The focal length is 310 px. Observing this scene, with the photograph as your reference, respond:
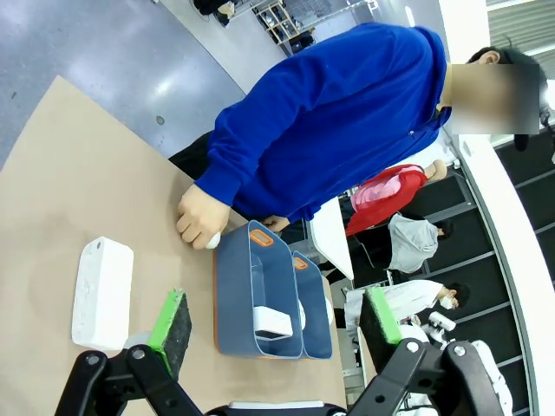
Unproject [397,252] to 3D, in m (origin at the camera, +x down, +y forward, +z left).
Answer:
(0.397, 2.959, -1.197)

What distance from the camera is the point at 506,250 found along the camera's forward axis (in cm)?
315.5

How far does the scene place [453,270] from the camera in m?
3.621

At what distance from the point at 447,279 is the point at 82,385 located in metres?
4.288

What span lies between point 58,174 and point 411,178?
8.550 ft

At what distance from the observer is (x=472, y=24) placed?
244.6 centimetres

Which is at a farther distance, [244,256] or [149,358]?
[244,256]

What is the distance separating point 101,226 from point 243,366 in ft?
1.309

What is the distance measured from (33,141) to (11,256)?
0.166 m

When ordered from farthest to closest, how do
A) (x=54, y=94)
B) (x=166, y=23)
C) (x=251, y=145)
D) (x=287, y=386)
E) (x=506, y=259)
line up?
(x=506, y=259), (x=166, y=23), (x=287, y=386), (x=251, y=145), (x=54, y=94)

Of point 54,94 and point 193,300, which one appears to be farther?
point 193,300

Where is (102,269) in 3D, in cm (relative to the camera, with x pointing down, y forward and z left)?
(6.7, 32.4, 20.3)

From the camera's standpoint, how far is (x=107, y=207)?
1.436 feet

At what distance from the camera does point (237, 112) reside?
0.542 metres

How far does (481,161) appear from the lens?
378.7 centimetres

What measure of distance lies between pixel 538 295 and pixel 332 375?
336.4 cm

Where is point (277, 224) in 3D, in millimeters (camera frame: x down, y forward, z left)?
(34, 885, 0)

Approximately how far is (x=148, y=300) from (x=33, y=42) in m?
1.552

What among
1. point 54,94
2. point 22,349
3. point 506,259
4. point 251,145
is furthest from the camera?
point 506,259

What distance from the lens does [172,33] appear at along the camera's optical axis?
2.274 metres

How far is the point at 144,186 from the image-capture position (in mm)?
526

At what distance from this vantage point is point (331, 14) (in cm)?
372.7

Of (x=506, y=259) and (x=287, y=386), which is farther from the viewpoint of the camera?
(x=506, y=259)
